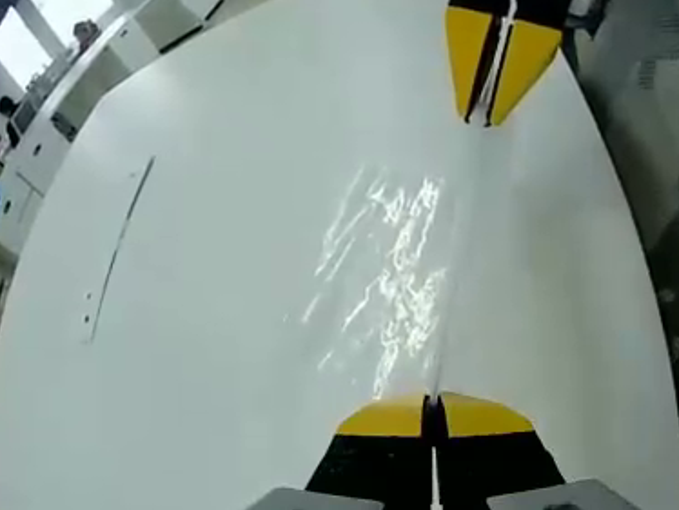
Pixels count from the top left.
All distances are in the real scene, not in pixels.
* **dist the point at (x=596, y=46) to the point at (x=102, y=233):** 688 mm
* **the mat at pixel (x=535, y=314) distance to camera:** no mat in view
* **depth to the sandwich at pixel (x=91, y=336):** not in the image
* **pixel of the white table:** (x=198, y=323)
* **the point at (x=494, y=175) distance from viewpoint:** 275 mm
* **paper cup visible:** NO
